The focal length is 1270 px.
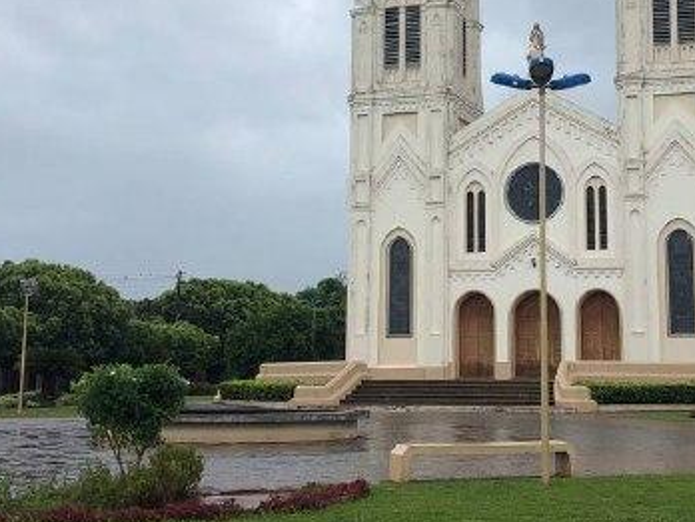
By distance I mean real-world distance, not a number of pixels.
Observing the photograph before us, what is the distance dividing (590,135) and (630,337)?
814 cm

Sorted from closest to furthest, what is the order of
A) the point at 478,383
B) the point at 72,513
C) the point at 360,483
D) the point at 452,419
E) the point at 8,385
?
the point at 72,513, the point at 360,483, the point at 452,419, the point at 478,383, the point at 8,385

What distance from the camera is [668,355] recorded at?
46609mm

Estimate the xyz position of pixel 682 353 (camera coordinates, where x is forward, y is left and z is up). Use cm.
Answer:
(4653, -1237, -341)

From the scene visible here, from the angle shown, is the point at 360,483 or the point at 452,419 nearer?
the point at 360,483

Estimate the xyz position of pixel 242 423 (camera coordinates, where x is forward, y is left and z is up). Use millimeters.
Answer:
(26613, 2103, -3268)

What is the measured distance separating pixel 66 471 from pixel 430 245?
104ft

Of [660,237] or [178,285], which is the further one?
[178,285]

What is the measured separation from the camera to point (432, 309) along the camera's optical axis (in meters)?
50.0

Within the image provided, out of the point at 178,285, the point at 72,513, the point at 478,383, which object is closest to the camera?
the point at 72,513

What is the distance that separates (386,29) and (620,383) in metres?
18.7

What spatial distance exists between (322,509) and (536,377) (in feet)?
115

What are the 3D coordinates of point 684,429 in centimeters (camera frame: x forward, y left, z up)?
(2913, -775, -386)

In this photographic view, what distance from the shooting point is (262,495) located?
613 inches

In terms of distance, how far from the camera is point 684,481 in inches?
632

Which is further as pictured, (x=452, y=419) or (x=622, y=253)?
(x=622, y=253)

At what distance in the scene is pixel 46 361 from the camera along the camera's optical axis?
59.1 meters

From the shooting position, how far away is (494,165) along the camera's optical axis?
5027 centimetres

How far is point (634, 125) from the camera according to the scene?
1881 inches

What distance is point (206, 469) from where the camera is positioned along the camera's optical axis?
66.5ft

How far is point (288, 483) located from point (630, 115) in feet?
110

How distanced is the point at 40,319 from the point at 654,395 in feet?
94.4

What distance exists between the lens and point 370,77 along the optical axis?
5209cm
